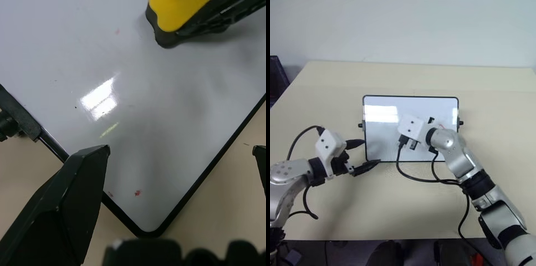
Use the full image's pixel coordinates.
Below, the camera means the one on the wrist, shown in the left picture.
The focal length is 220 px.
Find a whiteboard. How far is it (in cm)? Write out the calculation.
Location: (153, 104)
Edges: (147, 21), (147, 232)
Span in the image = 232 − 21 = 211 px
Actual span ≈ 14.2 cm
Distance from the camera = focal length × actual span ÷ span in the image = 220 × 14.2 ÷ 211 = 14.8 cm
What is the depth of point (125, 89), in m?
0.142
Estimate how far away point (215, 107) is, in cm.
16.7
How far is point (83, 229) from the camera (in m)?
0.072
